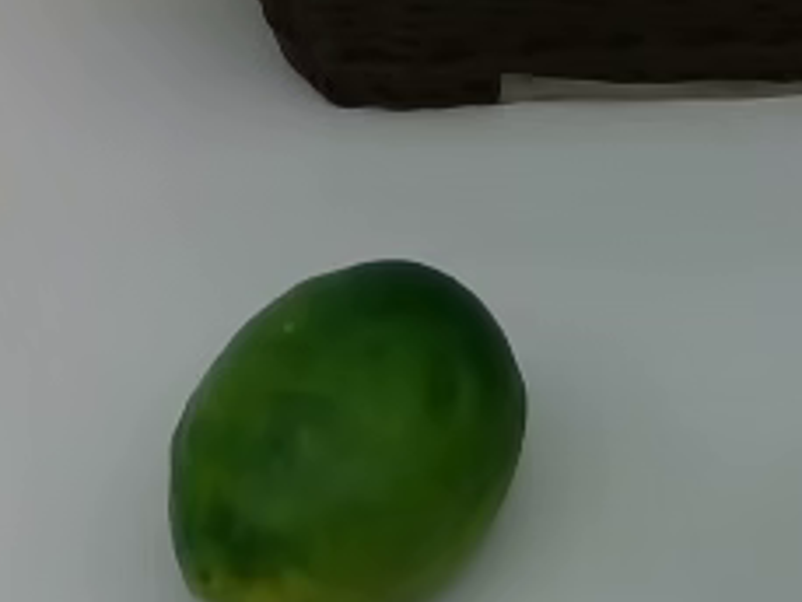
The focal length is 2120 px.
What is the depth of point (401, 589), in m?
0.412
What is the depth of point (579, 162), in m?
0.528
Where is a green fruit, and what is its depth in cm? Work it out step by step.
Position in the image: (348, 446)
Endpoints: (215, 365), (483, 544)
Size in pixels = sqrt((483 - 215)^2 + (544 - 365)^2) = 322 px
Real size ≈ 6.3 cm
Depth = focal length * real size / size in pixels = 2120 * 6.3 / 322 = 41.5 cm
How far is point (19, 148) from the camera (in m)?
0.518
